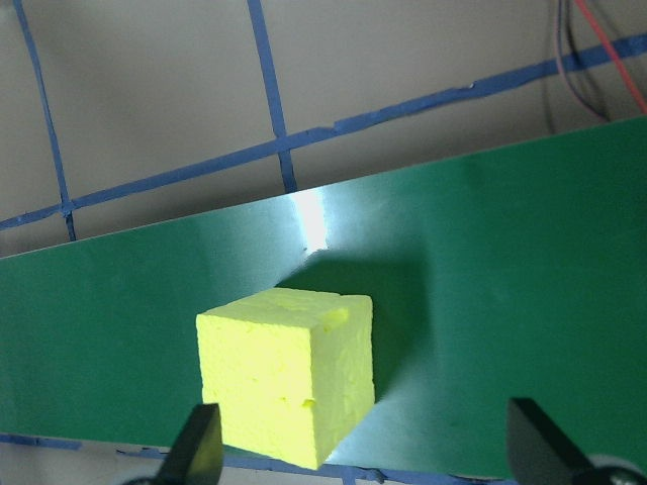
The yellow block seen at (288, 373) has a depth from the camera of 0.198 m.
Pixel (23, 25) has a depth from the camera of 0.430 m.
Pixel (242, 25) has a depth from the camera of 0.326 m.
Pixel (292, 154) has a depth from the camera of 0.322 m.
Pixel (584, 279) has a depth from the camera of 0.191 m.
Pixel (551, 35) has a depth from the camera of 0.244 m.
